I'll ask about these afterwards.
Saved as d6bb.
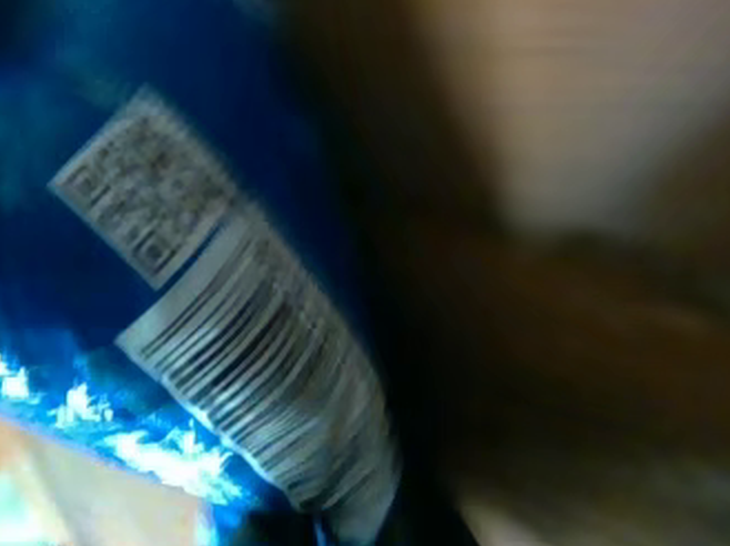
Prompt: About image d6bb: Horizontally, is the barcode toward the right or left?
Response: left

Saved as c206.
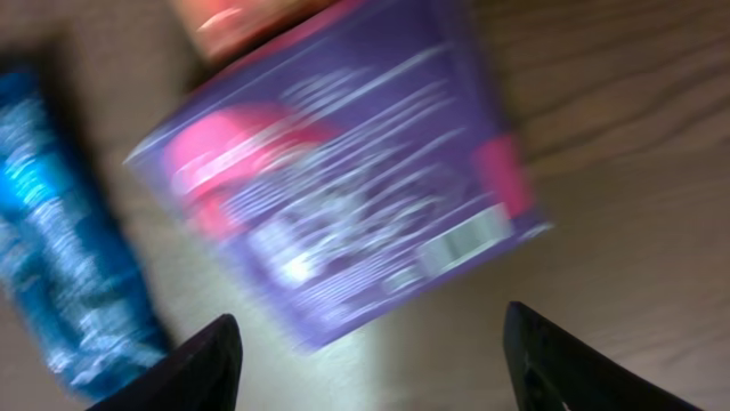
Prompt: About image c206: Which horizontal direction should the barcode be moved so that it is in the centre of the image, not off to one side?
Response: left

